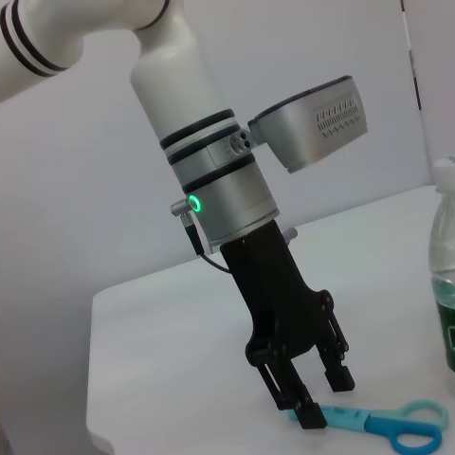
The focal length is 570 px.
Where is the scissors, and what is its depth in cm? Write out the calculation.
Location: (391, 424)
Edges: (333, 427), (446, 427)
Size in pixels = 446 - 333 = 113 px
True size ~ 8.1 cm
Distance = focal length * true size / size in pixels = 570 * 8.1 / 113 = 40.9 cm
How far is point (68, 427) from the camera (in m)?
0.988
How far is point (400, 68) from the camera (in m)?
0.950
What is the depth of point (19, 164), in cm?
86.5
